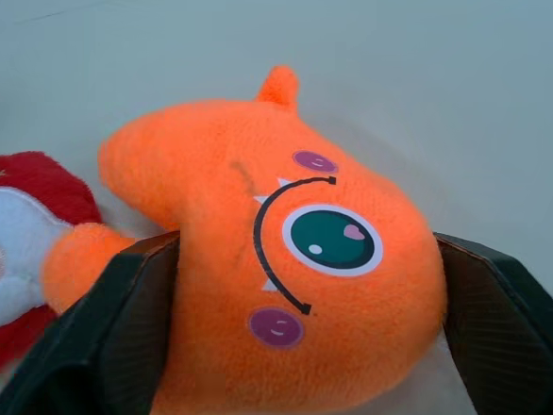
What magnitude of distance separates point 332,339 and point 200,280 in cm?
3.0

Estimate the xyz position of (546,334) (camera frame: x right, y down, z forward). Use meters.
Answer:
(0.043, 0.020, 0.058)

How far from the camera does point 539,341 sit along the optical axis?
0.059 meters

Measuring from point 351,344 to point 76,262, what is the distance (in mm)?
67

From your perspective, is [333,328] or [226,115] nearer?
[333,328]

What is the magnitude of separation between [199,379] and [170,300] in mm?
18

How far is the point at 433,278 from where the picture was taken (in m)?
0.083

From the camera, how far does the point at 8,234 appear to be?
3.82 inches

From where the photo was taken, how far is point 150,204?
105mm

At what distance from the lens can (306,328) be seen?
7.2cm

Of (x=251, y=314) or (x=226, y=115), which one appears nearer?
(x=251, y=314)

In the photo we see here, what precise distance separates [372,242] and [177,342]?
1.83 inches

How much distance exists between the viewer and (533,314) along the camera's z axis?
0.199 ft

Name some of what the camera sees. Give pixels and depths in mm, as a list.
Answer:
- orange toy [286,283]: 74 mm

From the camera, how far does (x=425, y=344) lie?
0.080 m

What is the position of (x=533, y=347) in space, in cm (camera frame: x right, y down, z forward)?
(4.2, 2.3, 5.9)

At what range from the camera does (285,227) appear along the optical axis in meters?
0.080
